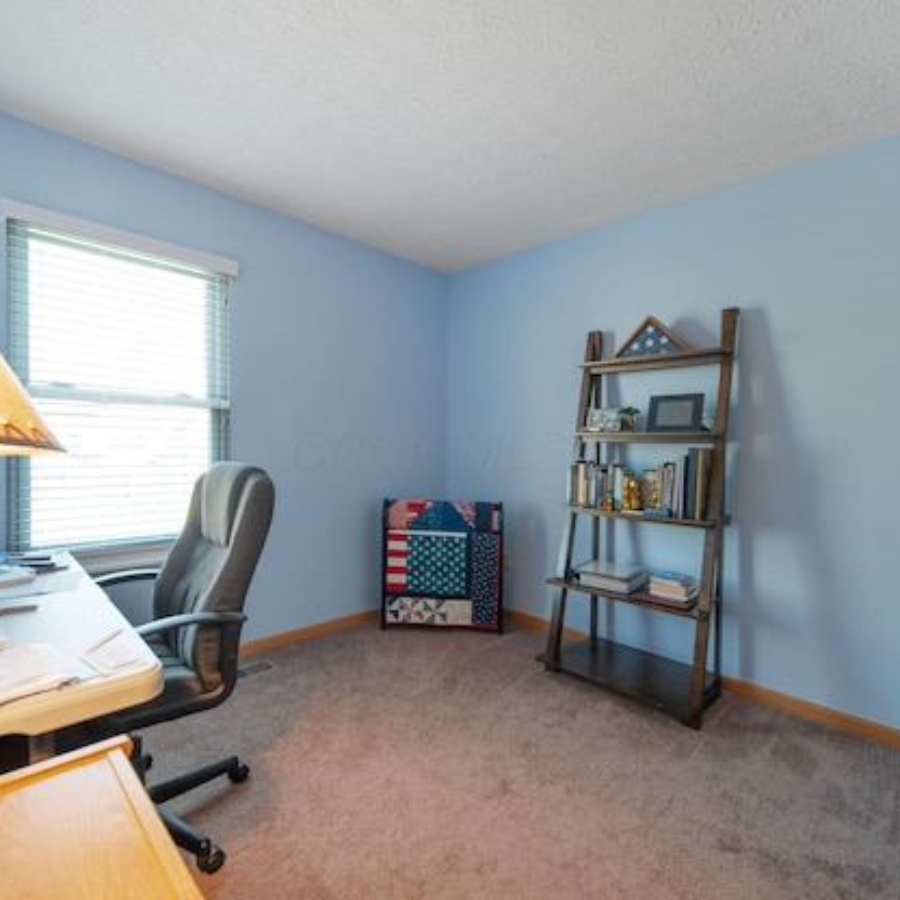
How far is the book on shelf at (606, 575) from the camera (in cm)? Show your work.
Edge pixels: (574, 570), (647, 582)
True span ≈ 36.5 cm
Span in pixels = sqrt((647 - 574)^2 + (582 - 570)^2) = 74 px
Focal length ≈ 510 px
Distance = focal length * true span / span in pixels = 510 * 36.5 / 74 = 251.6 cm
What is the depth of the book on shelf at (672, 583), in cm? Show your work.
Edge pixels: (648, 583), (696, 585)
True span ≈ 22.9 cm
Span in pixels = sqrt((696 - 648)^2 + (585 - 583)^2) = 48 px
Distance = focal length * true span / span in pixels = 510 * 22.9 / 48 = 243.3 cm
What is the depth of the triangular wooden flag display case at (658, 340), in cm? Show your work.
Edge pixels: (613, 357), (692, 349)
True span ≈ 40.4 cm
Span in pixels = sqrt((692 - 613)^2 + (357 - 349)^2) = 79 px
Distance = focal length * true span / span in pixels = 510 * 40.4 / 79 = 260.8 cm
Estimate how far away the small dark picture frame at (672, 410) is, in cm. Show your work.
Edge pixels: (647, 412), (703, 412)
True span ≈ 27.6 cm
Span in pixels = 703 - 647 = 56 px
Distance = focal length * true span / span in pixels = 510 * 27.6 / 56 = 251.4 cm
